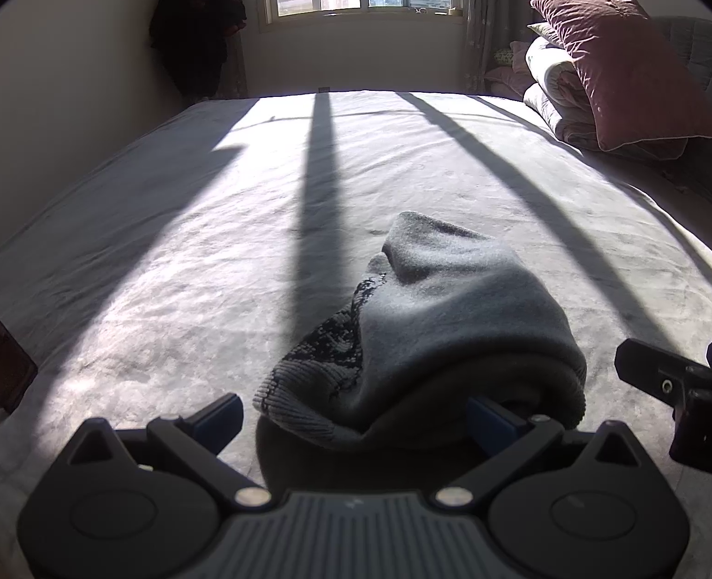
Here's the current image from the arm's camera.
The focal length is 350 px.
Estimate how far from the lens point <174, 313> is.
Approx. 12.1 inches
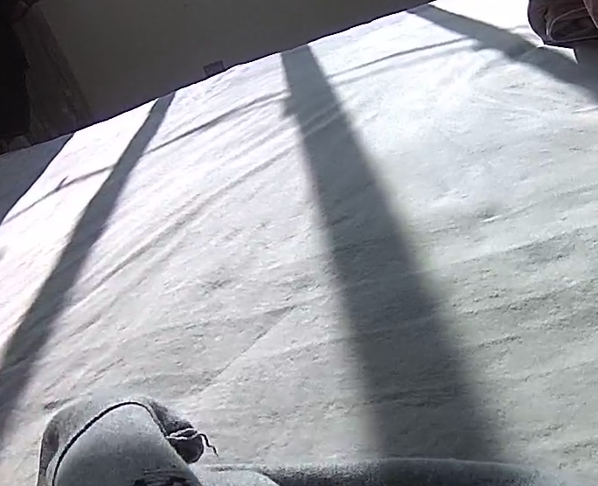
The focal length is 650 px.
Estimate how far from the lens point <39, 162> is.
Approx. 57.2 inches
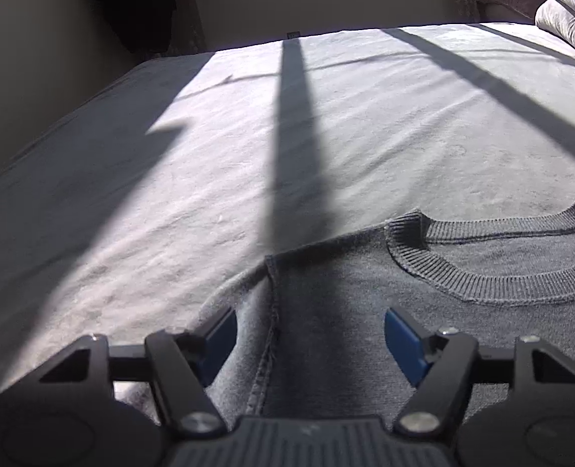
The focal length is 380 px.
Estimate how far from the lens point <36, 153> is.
Approx. 29.1 inches
